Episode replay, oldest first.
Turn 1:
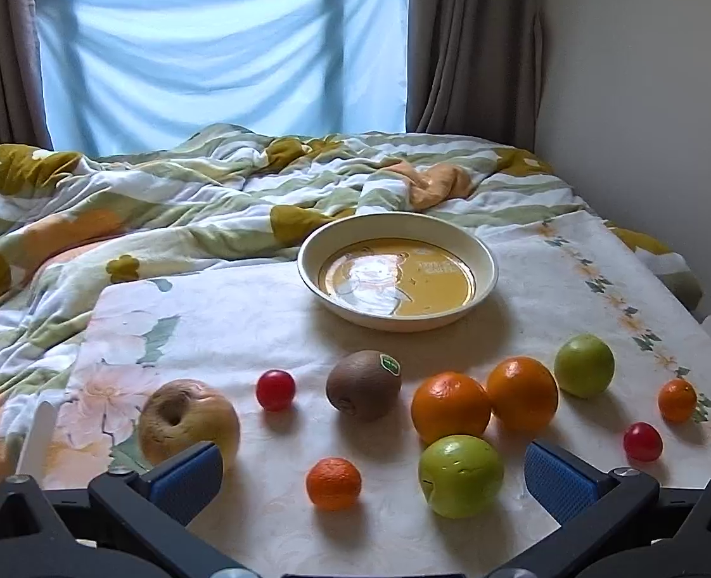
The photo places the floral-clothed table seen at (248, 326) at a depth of 43.1 cm.
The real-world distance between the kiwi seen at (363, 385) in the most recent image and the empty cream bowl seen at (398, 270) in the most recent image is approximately 19.3 cm.
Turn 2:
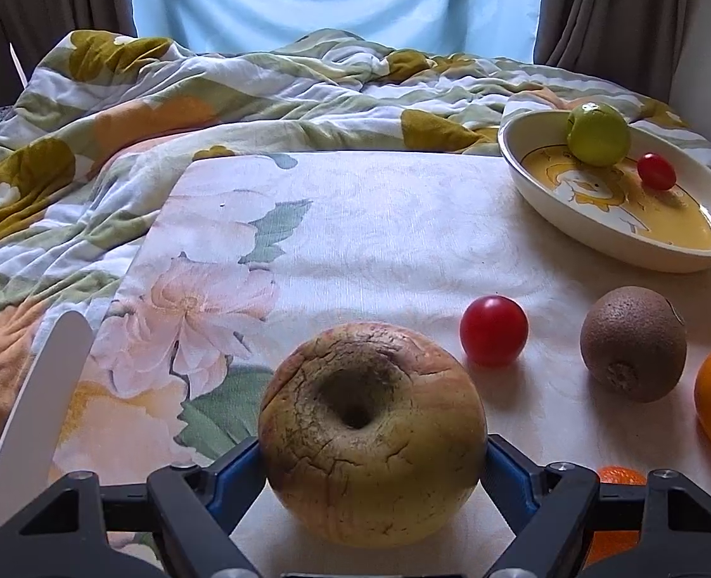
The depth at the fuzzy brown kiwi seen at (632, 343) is 16.8 cm.
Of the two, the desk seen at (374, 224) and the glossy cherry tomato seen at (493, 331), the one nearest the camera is the glossy cherry tomato.
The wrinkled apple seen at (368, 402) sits 12.2 cm from the camera.
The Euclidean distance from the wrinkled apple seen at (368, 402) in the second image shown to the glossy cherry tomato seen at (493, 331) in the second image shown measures 8.9 cm.
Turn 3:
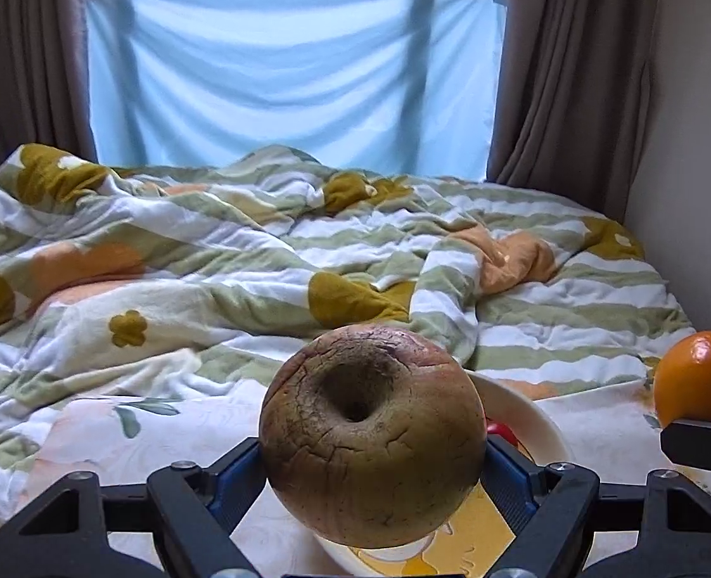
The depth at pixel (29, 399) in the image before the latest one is 15.0 cm.
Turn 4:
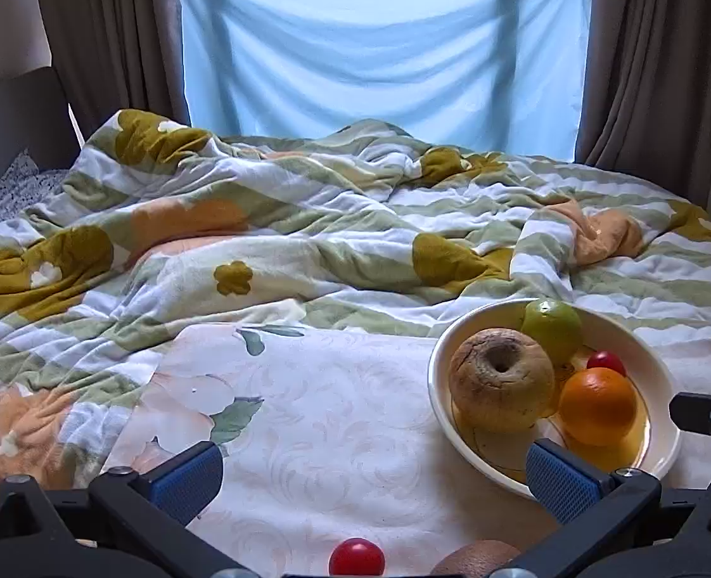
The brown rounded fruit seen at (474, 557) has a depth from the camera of 20.7 cm.
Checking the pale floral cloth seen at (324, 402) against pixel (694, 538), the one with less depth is pixel (694, 538).
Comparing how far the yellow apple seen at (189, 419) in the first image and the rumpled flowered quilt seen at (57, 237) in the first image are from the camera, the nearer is the yellow apple.
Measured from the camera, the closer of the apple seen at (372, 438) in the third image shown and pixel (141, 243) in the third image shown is the apple seen at (372, 438) in the third image shown.
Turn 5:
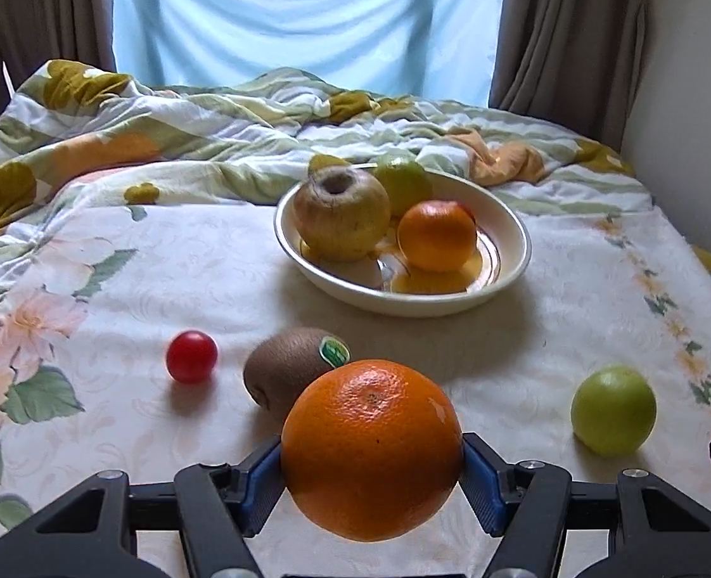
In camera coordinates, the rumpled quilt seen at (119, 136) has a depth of 83.6 cm.
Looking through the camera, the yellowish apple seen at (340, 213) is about 31.6 cm away.
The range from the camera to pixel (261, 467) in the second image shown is 12.4 cm.
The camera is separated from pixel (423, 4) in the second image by 128.4 cm.
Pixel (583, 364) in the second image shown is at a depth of 20.2 cm.
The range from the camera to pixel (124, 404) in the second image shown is 18.9 cm.
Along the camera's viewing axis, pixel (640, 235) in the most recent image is 43.6 cm out.
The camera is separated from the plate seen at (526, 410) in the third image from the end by 33.8 cm.
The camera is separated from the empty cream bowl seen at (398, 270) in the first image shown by 49.3 cm.
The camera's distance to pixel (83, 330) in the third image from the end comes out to 65.2 cm.
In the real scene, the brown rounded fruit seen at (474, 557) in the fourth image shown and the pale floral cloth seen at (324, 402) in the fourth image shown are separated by 16.9 cm, point to point.
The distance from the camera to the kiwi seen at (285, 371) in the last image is 23.3 cm.
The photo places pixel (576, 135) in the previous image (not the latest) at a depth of 140.4 cm.
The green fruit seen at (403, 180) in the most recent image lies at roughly 38.4 cm from the camera.
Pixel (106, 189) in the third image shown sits 87.1 cm from the camera.
